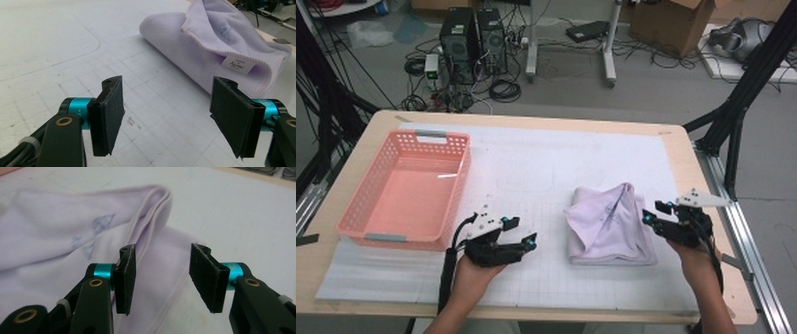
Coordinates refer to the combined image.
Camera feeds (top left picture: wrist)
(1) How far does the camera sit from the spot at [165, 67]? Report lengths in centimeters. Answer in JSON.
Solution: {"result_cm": 23.0}
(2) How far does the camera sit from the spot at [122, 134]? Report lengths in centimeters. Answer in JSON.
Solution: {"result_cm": 15.0}
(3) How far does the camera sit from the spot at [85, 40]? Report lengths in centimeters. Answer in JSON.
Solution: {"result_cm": 24.3}
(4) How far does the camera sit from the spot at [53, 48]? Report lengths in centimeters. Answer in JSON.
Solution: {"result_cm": 21.8}
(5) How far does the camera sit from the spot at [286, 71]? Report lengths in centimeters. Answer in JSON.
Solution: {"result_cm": 28.5}
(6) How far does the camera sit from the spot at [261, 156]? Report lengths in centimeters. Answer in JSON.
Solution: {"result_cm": 15.9}
